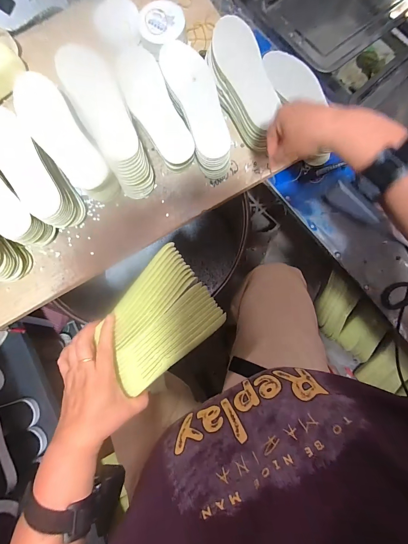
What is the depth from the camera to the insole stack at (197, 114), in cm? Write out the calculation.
Edges: (169, 41), (226, 174)
Physical size parallel to the image plane ≈ 30.0 cm
Size in the image = √((226 - 169)² + (174 - 41)²) = 145 px
Focal length ≈ 270 px
Depth = focal length · physical size / size in the image = 270 · 30.0 / 145 = 55.9 cm
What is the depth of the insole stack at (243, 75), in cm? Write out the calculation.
Edges: (216, 23), (264, 149)
Physical size parallel to the image plane ≈ 28.8 cm
Size in the image = √((264 - 216)² + (149 - 23)²) = 135 px
Depth = focal length · physical size / size in the image = 270 · 28.8 / 135 = 57.6 cm
